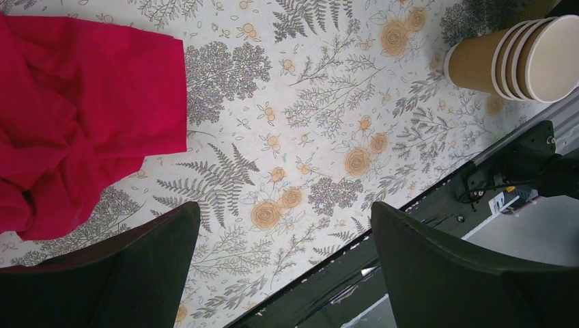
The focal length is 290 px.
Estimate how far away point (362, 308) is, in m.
0.480
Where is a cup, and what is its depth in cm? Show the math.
Location: (547, 66)
Edge pixels: (547, 23), (547, 102)
Apparent size = 102 - 23 = 79 px
Real size: about 8.4 cm
Depth = focal length * real size / apparent size = 290 * 8.4 / 79 = 30.8 cm
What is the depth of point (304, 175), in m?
0.395
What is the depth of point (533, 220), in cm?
56.8
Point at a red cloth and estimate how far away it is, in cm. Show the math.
Location: (93, 85)
Edge pixels: (93, 22), (93, 208)
Apparent size = 208 - 22 = 186 px
Real size: about 18.3 cm
Depth = focal length * real size / apparent size = 290 * 18.3 / 186 = 28.5 cm
